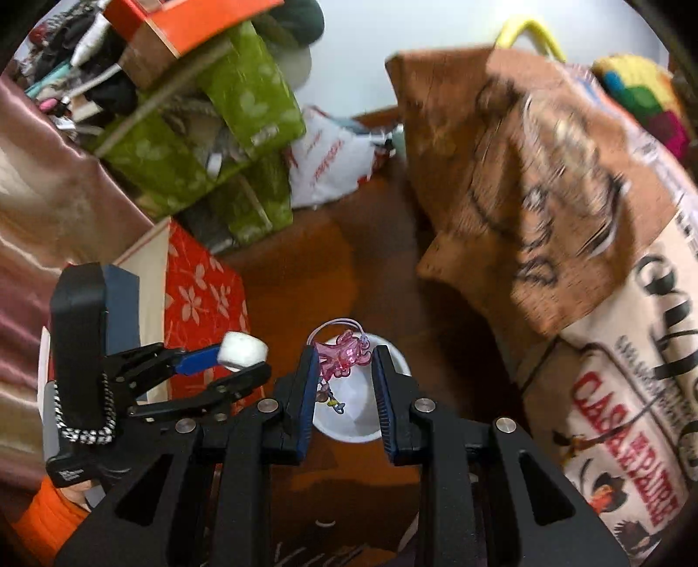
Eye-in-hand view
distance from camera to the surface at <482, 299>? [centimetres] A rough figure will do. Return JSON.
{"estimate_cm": 30}
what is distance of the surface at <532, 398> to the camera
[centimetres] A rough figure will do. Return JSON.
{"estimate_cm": 23}
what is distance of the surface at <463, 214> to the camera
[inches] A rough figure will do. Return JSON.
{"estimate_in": 10}
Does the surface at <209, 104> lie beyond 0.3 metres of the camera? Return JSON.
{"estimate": true}
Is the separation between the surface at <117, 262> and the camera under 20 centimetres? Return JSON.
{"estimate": false}
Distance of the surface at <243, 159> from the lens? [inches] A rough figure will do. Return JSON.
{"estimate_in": 20}
